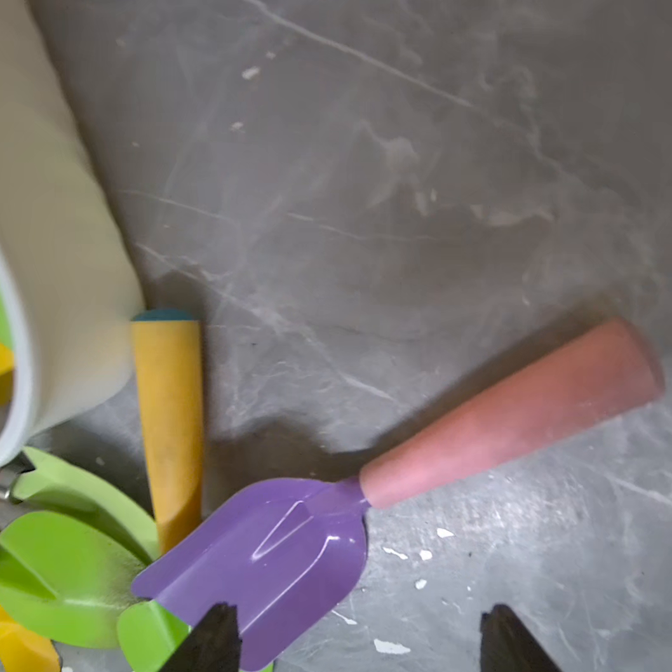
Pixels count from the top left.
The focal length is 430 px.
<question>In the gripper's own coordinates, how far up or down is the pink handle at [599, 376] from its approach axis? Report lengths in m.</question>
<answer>Up: 0.034 m.</answer>
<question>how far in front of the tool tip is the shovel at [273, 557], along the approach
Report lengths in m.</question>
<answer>0.066 m.</answer>
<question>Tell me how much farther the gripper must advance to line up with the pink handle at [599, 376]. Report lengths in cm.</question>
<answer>5.0 cm.</answer>
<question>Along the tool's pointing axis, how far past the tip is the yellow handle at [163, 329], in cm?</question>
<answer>9.2 cm.</answer>
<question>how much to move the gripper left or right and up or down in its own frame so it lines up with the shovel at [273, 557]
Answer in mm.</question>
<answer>Left: 33 mm and down: 51 mm.</answer>
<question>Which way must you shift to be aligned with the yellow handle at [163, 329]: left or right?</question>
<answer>Left.</answer>
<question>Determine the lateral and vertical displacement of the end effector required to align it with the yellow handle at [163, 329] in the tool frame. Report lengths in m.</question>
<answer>Left: 0.073 m and up: 0.032 m.</answer>
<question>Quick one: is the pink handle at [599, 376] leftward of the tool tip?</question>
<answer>No.</answer>
